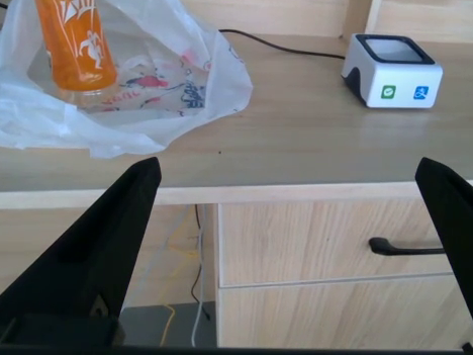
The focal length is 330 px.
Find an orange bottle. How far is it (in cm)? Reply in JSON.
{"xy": [83, 69], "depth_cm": 36.5}
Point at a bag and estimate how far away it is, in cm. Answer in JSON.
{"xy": [184, 82], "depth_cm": 44.0}
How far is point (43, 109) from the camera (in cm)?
25.2
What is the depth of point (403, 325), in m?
0.479
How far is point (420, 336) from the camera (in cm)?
50.8
